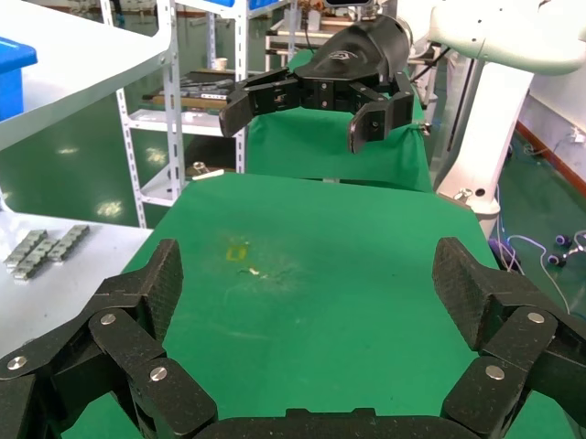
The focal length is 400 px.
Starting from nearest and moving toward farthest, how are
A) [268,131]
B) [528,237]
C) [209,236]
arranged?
[209,236], [268,131], [528,237]

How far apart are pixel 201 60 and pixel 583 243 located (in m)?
3.455

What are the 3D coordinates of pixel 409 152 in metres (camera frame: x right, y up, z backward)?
(0.358, 0.207, -1.243)

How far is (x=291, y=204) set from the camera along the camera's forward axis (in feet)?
2.509

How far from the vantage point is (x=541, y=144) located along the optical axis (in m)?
2.920

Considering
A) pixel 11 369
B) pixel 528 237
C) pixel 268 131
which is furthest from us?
pixel 528 237

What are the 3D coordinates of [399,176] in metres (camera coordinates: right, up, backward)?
(0.347, 0.142, -1.317)

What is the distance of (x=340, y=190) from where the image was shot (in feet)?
2.704

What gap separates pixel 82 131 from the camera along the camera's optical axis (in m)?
2.885

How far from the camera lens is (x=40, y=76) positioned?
1.616ft

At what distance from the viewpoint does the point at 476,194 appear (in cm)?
168.2

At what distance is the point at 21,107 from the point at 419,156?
3.490 feet

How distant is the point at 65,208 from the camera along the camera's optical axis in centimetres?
206.5

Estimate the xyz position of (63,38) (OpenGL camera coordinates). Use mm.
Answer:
(-364, 287, -617)

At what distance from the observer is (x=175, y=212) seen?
71.6cm

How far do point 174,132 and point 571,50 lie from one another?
0.617 metres

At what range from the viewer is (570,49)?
49.9 cm

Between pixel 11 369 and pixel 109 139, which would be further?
pixel 109 139

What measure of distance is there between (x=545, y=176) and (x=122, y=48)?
282.9 centimetres

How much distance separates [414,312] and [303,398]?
208mm

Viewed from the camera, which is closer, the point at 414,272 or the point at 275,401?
the point at 275,401

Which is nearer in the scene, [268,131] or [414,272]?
[414,272]

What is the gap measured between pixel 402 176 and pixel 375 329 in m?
0.866
